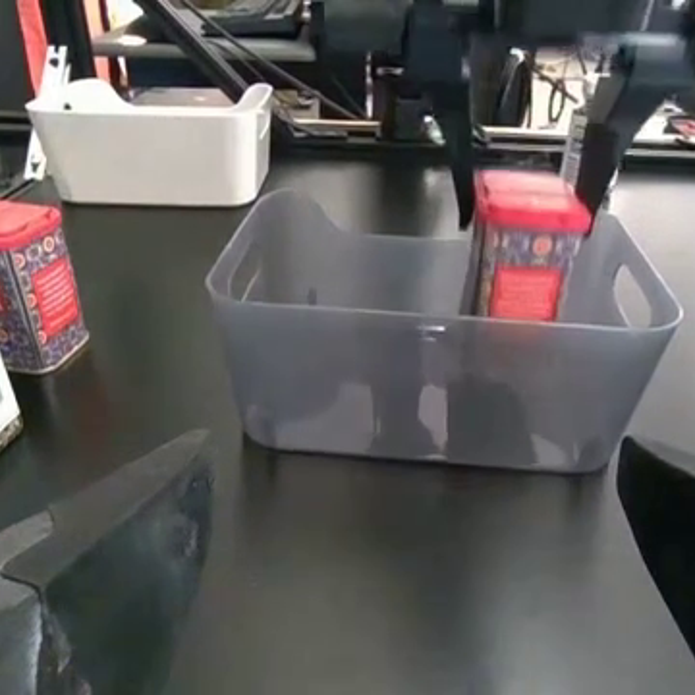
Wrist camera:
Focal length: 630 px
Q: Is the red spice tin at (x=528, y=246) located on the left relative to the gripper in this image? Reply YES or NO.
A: NO.
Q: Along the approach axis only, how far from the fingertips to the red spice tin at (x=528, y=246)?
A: 18.5 cm.
